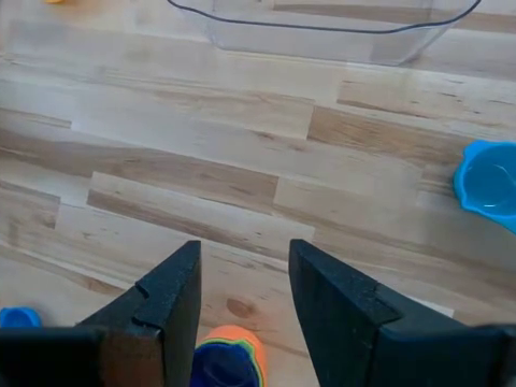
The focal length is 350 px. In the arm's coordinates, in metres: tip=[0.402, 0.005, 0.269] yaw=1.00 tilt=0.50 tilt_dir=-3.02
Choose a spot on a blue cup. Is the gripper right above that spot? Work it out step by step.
Blue cup: pixel (502, 177)
Spot straight below the gripper: (311, 216)
Gap right in the image ≈ 0.166 m
Gap up in the image ≈ 0.038 m
Image right, in the arm's axes = (cos(yaw), sin(yaw)) = (cos(1.00), sin(1.00)) = (0.540, 0.841)
Image up, in the arm's axes = (-sin(yaw), cos(yaw)) = (-0.841, 0.540)
Move = gap right × image right + gap up × image up = 0.166 × (0.540, 0.841) + 0.038 × (-0.841, 0.540) = (0.058, 0.160) m
Goal = tip + move = (0.402, 0.005) + (0.058, 0.160) = (0.460, 0.165) m
Length of the move = √(0.058² + 0.160²) = 0.170 m
Lined up (within 0.02 m)? 0.170 ≥ 0.02, so no
